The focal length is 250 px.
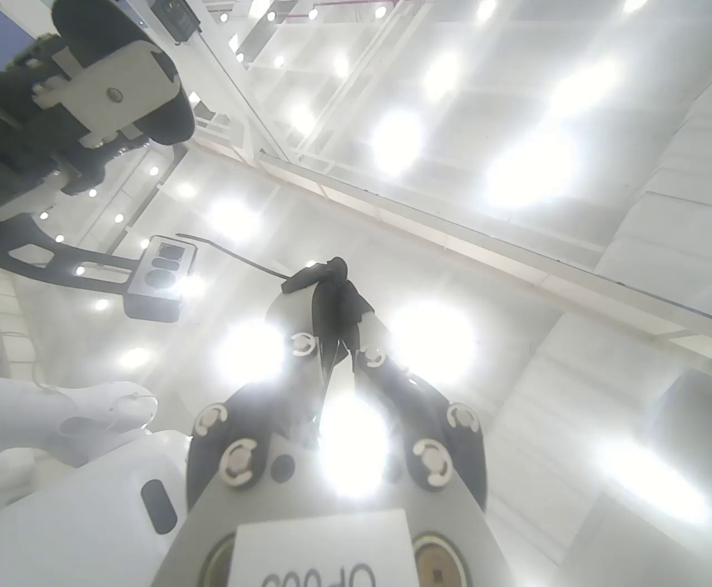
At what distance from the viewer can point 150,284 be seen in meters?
0.187

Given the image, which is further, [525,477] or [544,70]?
[544,70]

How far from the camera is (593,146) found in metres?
2.385

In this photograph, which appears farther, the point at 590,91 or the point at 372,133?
the point at 372,133

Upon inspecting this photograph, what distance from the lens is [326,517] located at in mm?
54

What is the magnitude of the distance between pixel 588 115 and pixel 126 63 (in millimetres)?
3791

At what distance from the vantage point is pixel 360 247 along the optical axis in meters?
3.325

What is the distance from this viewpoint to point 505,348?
7.977 feet

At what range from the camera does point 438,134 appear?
3.116 meters

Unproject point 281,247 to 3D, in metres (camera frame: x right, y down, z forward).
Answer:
(-0.948, -0.682, 3.827)

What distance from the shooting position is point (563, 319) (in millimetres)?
2113

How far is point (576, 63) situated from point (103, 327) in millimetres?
7779

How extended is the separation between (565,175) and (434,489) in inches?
130.48

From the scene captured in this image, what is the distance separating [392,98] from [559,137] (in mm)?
2058

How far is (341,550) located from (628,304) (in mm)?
2348

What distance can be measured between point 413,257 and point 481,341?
1.201 m

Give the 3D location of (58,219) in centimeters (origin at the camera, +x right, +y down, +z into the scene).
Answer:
(-554.6, -141.4, 484.1)

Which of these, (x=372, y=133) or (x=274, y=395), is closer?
(x=274, y=395)

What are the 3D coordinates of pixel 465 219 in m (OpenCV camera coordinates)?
(1.218, -0.710, 2.450)

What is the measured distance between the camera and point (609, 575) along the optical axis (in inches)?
59.43

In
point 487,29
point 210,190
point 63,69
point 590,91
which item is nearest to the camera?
point 63,69

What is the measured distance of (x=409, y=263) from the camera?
3082 mm

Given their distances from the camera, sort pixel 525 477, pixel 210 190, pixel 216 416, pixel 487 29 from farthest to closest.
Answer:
1. pixel 210 190
2. pixel 487 29
3. pixel 525 477
4. pixel 216 416
